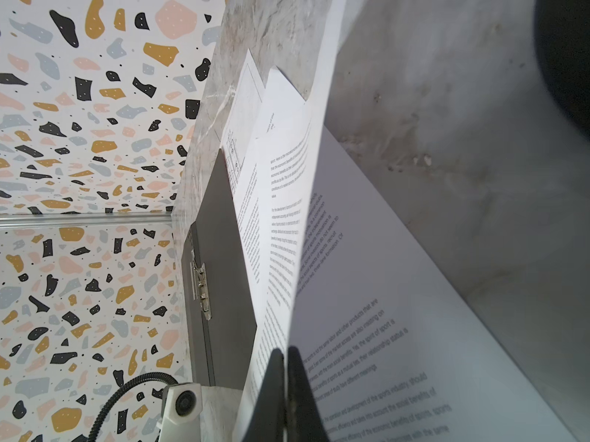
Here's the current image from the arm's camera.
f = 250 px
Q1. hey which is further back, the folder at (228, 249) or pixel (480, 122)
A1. the folder at (228, 249)

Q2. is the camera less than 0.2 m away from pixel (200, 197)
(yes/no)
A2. no

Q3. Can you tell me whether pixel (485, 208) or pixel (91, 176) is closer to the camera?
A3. pixel (485, 208)

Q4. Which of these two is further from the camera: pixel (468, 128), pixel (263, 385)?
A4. pixel (468, 128)

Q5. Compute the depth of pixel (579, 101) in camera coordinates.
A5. 0.071 m

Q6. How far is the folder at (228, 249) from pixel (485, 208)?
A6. 0.314 m

